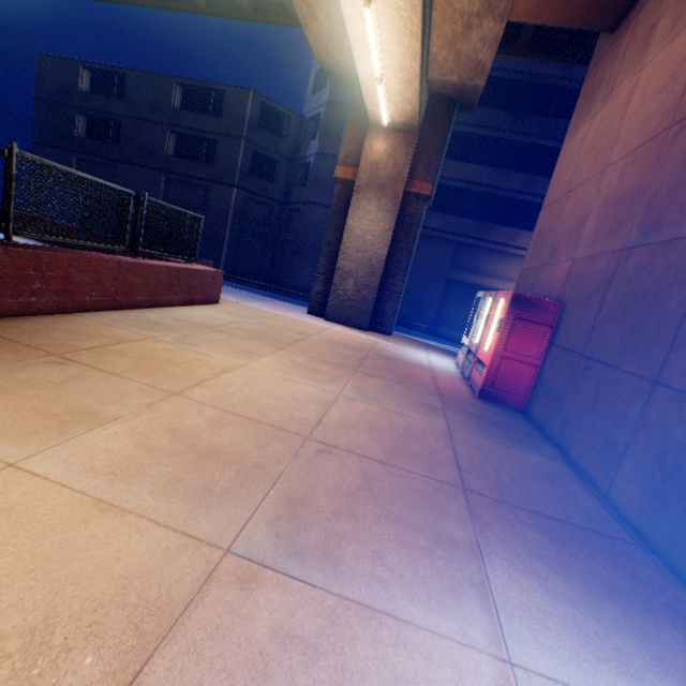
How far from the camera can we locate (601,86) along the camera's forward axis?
685 centimetres

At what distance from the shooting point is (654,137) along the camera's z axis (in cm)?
455

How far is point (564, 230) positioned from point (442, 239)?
15267 millimetres

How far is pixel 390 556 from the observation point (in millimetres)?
2133

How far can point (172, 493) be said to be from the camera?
2.21 meters

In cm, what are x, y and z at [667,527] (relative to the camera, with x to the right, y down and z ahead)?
(267, 152, 282)

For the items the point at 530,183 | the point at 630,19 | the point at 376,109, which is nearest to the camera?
the point at 630,19

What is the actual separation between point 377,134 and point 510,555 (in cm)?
1116

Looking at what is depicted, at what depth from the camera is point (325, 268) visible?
11.7m

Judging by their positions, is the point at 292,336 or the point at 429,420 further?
the point at 292,336

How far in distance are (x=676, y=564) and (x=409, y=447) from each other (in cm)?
221

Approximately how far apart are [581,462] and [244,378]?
4.32 metres

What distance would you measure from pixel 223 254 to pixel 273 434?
2315 centimetres

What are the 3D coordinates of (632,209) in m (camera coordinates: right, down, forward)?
(3.87, -1.78, 4.58)

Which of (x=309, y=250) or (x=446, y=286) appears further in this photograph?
(x=446, y=286)

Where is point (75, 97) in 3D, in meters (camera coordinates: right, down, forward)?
(-19.04, -17.52, 24.42)

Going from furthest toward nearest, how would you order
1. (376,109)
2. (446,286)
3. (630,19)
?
1. (446,286)
2. (376,109)
3. (630,19)

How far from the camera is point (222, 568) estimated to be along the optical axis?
1781mm

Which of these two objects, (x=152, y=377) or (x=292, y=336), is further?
(x=292, y=336)

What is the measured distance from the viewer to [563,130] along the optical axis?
747 inches

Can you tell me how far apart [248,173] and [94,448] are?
80.8ft

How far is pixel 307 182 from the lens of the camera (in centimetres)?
2397

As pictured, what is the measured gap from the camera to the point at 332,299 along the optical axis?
11.4 m
